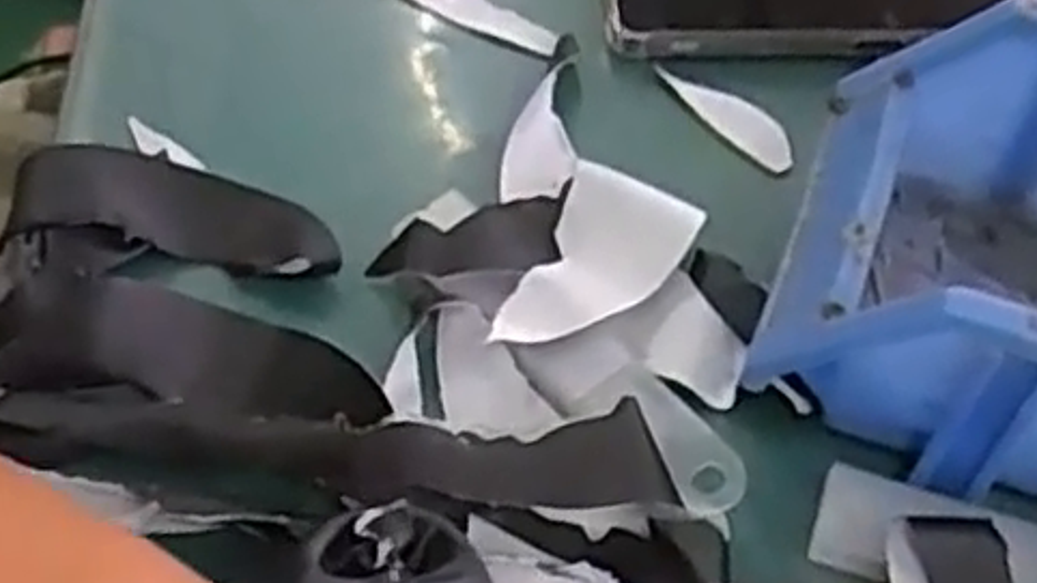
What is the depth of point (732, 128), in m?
0.45
